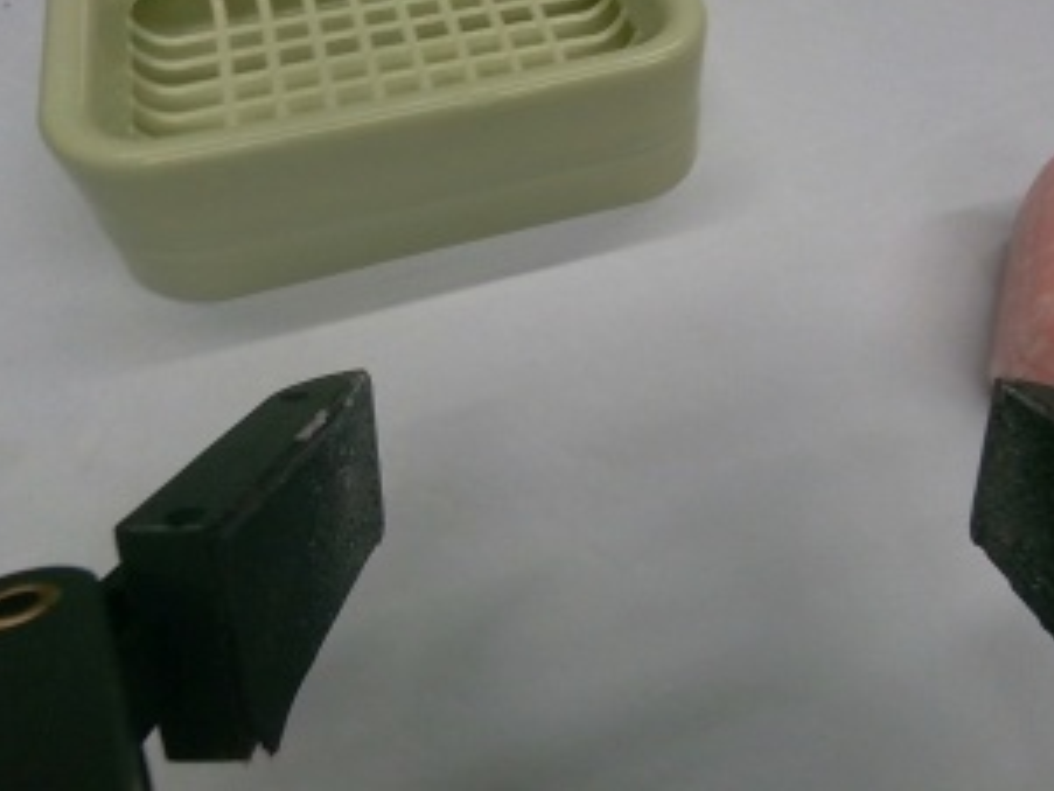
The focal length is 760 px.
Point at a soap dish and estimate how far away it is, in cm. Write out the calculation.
Location: (327, 113)
Edges: (43, 124), (695, 124)
Size in the image = 695 − 43 = 652 px
Real size ≈ 11.7 cm
Depth = focal length × real size / size in the image = 760 × 11.7 / 652 = 13.6 cm
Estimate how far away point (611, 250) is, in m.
0.16
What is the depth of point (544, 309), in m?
0.15
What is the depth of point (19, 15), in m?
0.19
